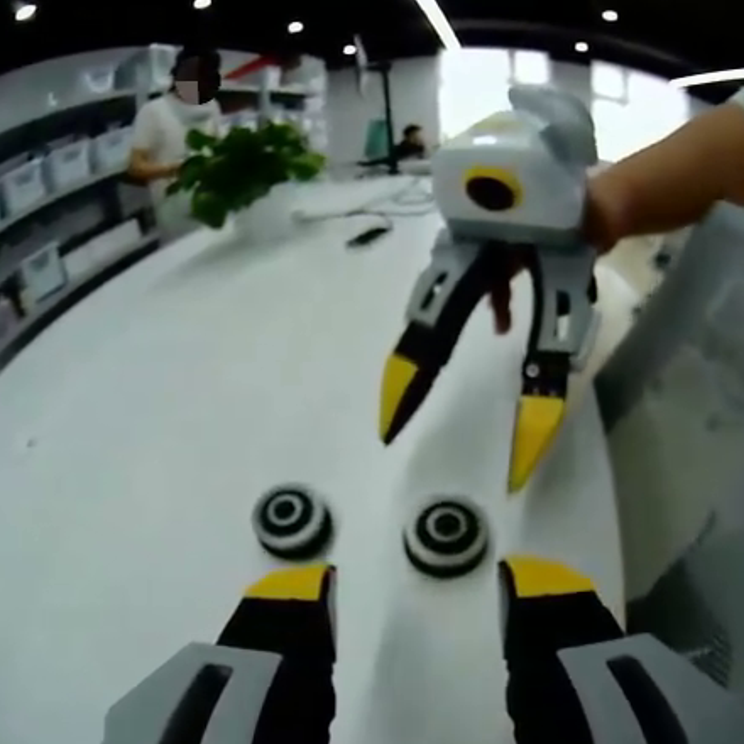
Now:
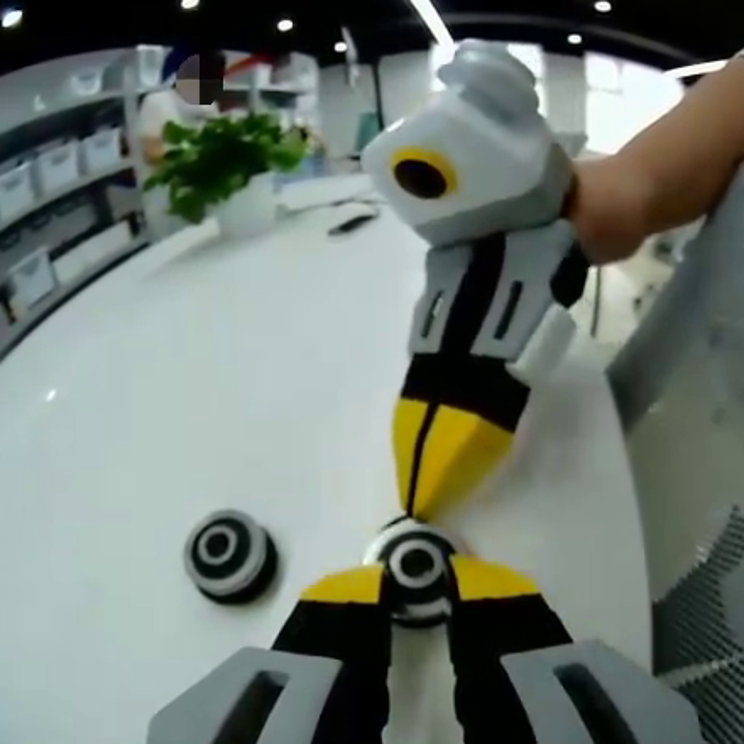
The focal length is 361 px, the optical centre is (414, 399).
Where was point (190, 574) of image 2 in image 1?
[257, 533]
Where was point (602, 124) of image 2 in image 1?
[606, 134]
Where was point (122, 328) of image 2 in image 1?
[151, 327]
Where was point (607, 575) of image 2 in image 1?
[590, 537]
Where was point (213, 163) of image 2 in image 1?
[235, 171]
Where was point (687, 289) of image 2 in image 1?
[665, 310]
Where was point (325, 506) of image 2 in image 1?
[368, 482]
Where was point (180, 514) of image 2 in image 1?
[237, 491]
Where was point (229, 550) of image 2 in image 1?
[295, 514]
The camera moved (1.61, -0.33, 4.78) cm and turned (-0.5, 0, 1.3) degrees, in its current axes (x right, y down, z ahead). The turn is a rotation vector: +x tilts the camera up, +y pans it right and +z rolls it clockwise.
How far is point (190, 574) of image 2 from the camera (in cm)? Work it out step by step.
In image 1: (257, 533)
Lens distortion: too large to triangulate
Estimated depth ≈ 11.8 cm
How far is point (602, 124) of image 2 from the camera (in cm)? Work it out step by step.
In image 1: (606, 134)
Lens distortion: too large to triangulate
Estimated depth ≈ 329.6 cm
